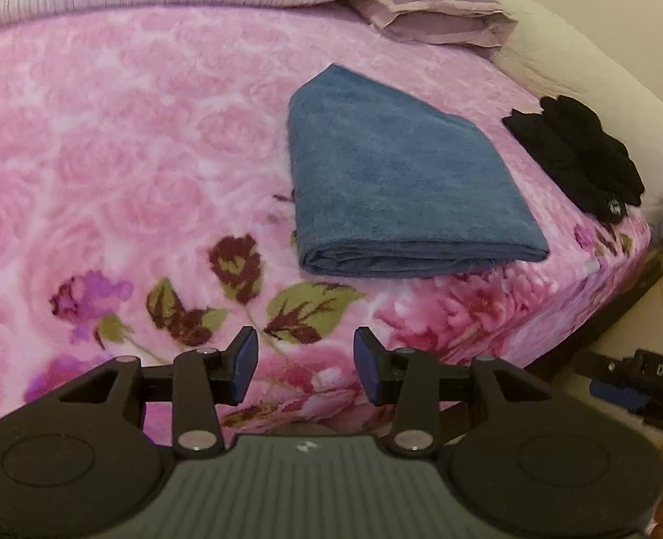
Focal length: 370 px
Work out how far the spot at pixel 532,6 is from the camera's viewpoint. Answer in inches. 32.2 inches
How far off is the pink floral bedspread located at 114,153 from whoever took this picture in inches? 12.4 inches
The spot at pixel 272,355 is it farther from camera than the spot at pixel 202,152? No
What's the depth to the spot at pixel 199,434 in inches? 2.5 inches
Estimate depth: the spot at pixel 578,473. Answer in inches. 1.9 inches
